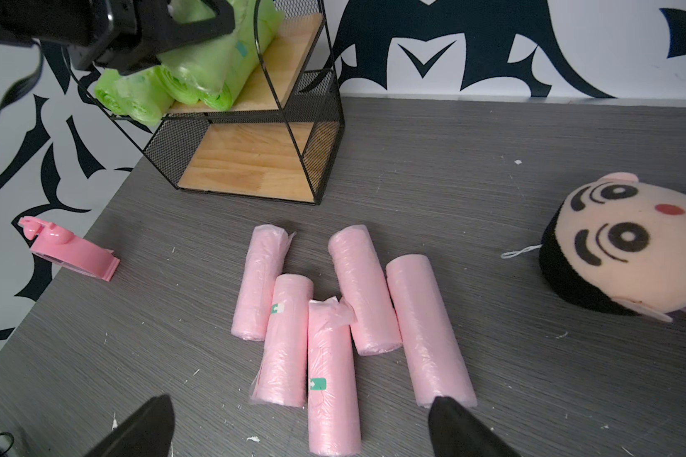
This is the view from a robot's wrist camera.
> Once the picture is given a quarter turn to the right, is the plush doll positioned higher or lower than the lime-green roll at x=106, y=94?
lower
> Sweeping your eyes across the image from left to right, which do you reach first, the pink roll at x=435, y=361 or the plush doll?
the pink roll
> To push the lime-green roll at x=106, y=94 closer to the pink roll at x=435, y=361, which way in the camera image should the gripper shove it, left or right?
right
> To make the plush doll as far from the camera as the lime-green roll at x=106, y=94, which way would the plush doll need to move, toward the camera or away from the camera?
away from the camera
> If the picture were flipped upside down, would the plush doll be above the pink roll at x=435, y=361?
no
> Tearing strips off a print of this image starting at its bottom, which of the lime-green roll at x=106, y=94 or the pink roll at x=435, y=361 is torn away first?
the pink roll
